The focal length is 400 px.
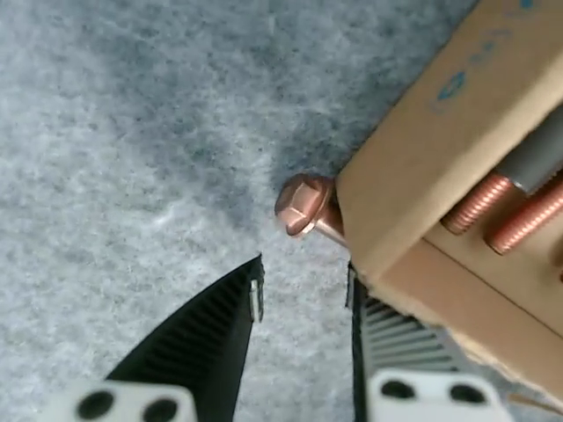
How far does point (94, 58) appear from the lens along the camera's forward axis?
0.109 meters

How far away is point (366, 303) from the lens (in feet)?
0.334

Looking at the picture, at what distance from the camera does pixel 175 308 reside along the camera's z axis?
141 mm

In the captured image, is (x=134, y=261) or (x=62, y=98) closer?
(x=62, y=98)

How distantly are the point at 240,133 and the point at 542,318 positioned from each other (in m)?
0.121

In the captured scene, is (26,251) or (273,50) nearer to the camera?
(273,50)

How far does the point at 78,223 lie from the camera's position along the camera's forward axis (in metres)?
0.129

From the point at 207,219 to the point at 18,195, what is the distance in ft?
0.197

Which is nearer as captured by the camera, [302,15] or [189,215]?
[302,15]

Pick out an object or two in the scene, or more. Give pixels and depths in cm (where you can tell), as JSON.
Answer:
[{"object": "loose copper bolt", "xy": [303, 204], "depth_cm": 11.7}, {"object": "cardboard box", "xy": [441, 149]}]

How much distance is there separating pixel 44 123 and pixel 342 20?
0.089 m

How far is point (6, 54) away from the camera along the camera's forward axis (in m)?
0.109

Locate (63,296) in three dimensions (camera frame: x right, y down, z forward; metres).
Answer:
(-0.077, 0.030, 0.141)

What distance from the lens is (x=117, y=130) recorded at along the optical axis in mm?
116

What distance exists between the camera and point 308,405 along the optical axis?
159mm

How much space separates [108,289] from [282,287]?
6.1 centimetres

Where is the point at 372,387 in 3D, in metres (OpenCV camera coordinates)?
(0.017, 0.033, 0.075)

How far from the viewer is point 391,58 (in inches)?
4.18
